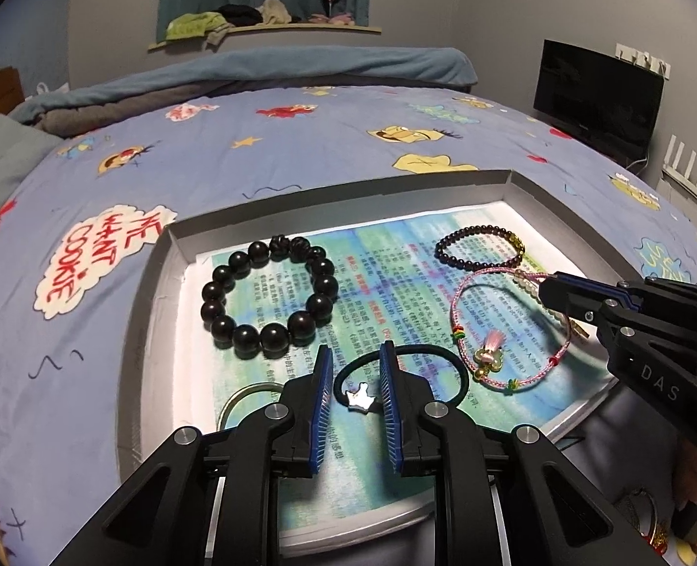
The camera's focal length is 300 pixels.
distance from camera to pixel 529,213? [metres] -> 0.229 metres
I'd like the distance from the camera to pixel 577,369. [metres] -> 0.130 metres
What distance is pixel 510,157 from the camera at? [metres] -> 0.382 metres
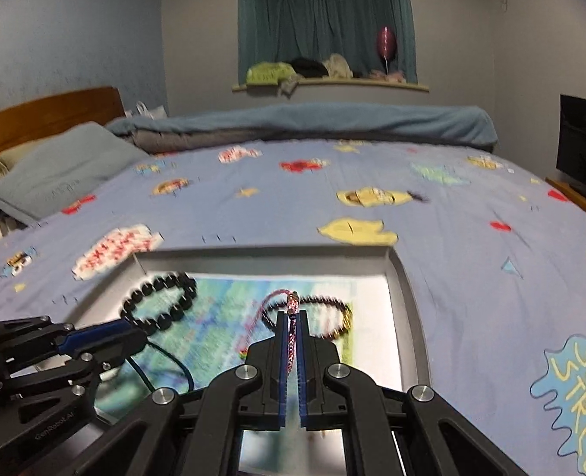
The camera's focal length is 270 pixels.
distance from camera to pixel 353,379? [metres] -> 0.071 metres
I'd like the distance from the camera to pixel 123,93. [metres] -> 1.468 metres
What distance is pixel 128,284 from the camera at? [metres] -> 0.270 metres
